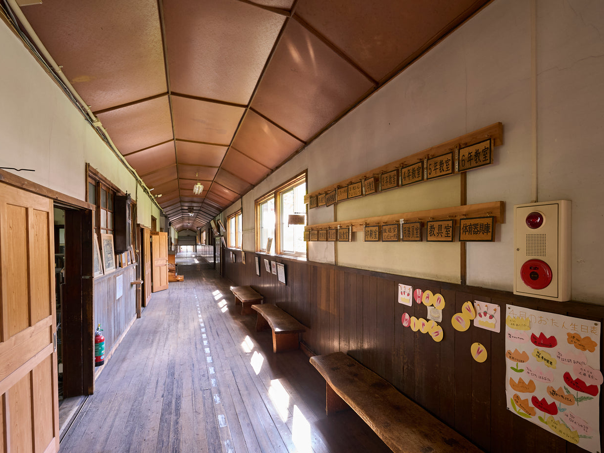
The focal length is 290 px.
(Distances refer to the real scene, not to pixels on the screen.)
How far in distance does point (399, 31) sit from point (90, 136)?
3.39 meters

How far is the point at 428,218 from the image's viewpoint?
1.85 meters

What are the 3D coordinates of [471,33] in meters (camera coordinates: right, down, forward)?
(0.98, -1.11, 1.60)

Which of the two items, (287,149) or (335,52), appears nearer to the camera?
(335,52)

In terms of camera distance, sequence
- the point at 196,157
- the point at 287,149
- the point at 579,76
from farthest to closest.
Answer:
1. the point at 196,157
2. the point at 287,149
3. the point at 579,76

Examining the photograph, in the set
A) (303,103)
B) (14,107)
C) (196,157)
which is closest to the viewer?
(14,107)

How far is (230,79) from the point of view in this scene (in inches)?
111

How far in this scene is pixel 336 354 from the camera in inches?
113

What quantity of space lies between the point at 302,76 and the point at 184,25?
0.96 m

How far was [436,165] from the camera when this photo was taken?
1.80 meters

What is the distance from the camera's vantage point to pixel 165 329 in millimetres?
5326

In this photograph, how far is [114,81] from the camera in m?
2.63

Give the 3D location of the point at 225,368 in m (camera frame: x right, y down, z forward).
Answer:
(-0.93, 1.75, 3.65)

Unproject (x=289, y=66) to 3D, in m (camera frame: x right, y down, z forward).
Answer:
(-0.09, -1.37, 2.51)

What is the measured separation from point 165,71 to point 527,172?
2.92m

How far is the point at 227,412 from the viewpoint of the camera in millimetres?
2729

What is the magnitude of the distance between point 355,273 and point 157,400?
232 centimetres

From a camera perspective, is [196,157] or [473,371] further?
[196,157]

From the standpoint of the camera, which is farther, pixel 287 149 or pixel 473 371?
pixel 287 149

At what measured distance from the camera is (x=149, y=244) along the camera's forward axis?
25.6 feet

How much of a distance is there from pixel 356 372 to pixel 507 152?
6.63ft

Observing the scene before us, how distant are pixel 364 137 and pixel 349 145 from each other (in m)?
0.26

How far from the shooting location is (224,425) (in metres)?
2.54
